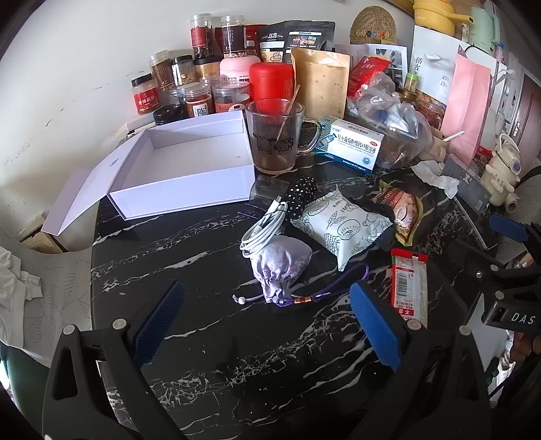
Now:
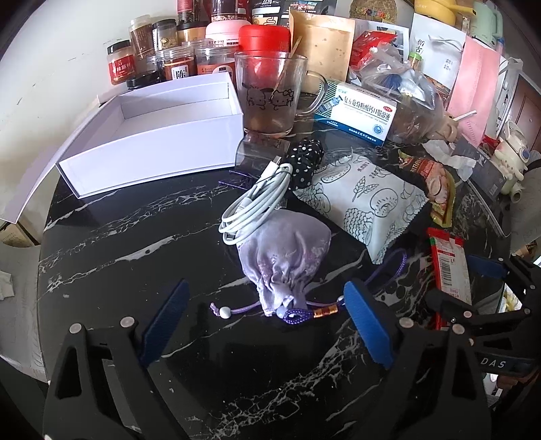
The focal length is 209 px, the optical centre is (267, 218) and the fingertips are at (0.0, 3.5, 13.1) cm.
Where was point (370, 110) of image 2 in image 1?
[359, 145]
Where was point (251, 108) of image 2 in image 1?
[260, 152]
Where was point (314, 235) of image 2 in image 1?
[297, 253]
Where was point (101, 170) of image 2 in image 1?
[147, 200]
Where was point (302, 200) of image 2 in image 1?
[296, 227]
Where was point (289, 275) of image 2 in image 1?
[280, 277]
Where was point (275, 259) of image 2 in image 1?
[272, 268]
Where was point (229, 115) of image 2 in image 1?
[243, 166]
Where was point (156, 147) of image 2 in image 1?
[191, 187]
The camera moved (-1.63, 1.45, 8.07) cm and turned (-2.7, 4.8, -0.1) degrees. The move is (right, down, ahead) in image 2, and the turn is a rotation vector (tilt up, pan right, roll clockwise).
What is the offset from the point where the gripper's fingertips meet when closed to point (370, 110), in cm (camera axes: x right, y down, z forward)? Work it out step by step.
Match in image 1: (359, 145)
Lens distortion: too large to triangulate
Depth by eye ≈ 24.3 cm
Right of the camera ≈ 14.8 cm
Down from the camera ≈ -15.5 cm
Offset = (right, down, depth) - fingertips = (14.8, -15.5, 24.3) - (0.0, 3.5, 13.1) = (14.8, -19.0, 11.2) cm
If I closed now, would that point be between the fingertips? no
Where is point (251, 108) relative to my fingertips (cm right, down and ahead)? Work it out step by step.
Match in image 1: (260, 152)
Lens distortion: too large to triangulate
Depth by eye ≈ 22.0 cm
Right of the camera ≈ -1.9 cm
Down from the camera ≈ -12.9 cm
Offset = (right, down, depth) - fingertips = (-1.9, -12.9, 22.0) - (0.0, 3.5, 13.1) = (-1.9, -16.4, 8.9) cm
If I closed now, would that point be between the fingertips? no
